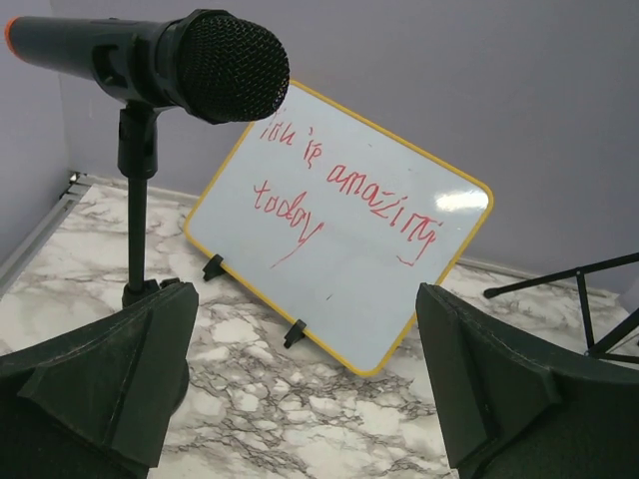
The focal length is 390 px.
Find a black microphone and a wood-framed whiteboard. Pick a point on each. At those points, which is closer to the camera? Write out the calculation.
Black microphone: at (214, 64), depth ≈ 17.0 cm
Wood-framed whiteboard: at (326, 214), depth ≈ 52.2 cm
Depths: 17.0 < 52.2
Closer to the camera: black microphone
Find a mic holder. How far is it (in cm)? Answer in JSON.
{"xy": [138, 117], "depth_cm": 22.8}
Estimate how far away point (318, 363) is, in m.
0.503
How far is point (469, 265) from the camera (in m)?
0.803
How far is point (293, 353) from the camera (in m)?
0.504
